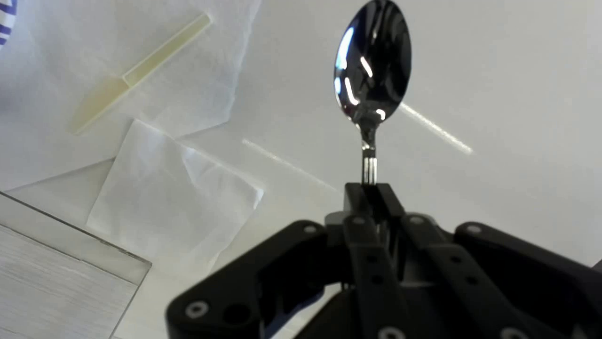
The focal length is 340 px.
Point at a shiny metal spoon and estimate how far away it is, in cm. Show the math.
Pixel: (373, 64)
Endpoints: (334, 82), (402, 97)
Apparent size = √((402 - 334)² + (97 - 82)²) = 70 px
Real size ≈ 3.3 cm
Distance = focal length · real size / apparent size = 340 · 3.3 / 70 = 16.0 cm
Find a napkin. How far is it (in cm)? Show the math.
Pixel: (174, 206)
Endpoints: (109, 172), (232, 239)
Apparent size = √((232 - 109)² + (239 - 172)²) = 140 px
Real size ≈ 12.2 cm
Distance = focal length · real size / apparent size = 340 · 12.2 / 140 = 29.6 cm
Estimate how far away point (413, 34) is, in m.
0.261
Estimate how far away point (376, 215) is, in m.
0.152
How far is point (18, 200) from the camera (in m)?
0.309
